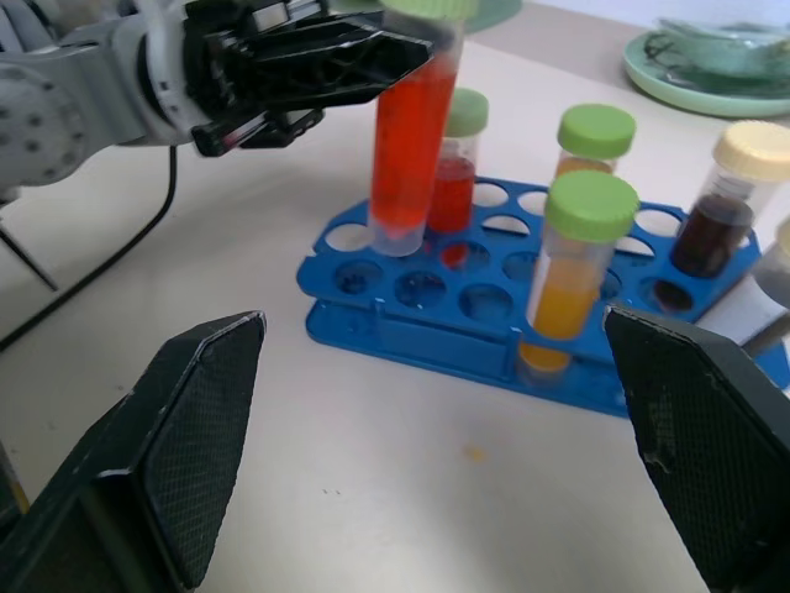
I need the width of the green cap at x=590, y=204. About 3.3 cm, judging by the image.
